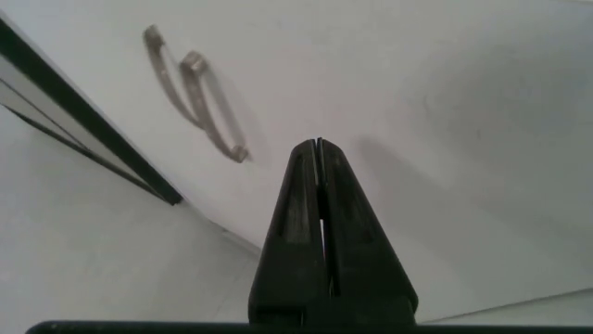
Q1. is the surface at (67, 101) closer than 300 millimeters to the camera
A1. nope

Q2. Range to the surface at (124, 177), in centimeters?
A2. 109.5 centimeters

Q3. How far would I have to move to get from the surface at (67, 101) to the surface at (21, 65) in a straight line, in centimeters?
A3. 9.3 centimeters

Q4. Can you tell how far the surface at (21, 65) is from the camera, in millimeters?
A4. 516 millimeters

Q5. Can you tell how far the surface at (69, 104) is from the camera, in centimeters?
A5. 60.3 centimeters

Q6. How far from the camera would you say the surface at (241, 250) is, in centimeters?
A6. 90.7 centimeters

